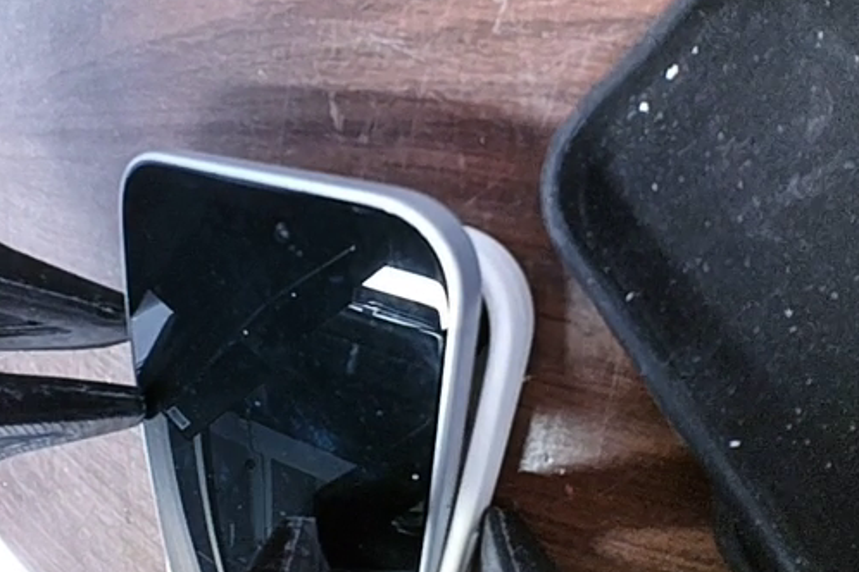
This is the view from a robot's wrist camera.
gripper tip distance to the phone located at (306, 302) = 4.7 centimeters
fingertip distance (the black case located at (739, 188)) = 7.8 centimeters
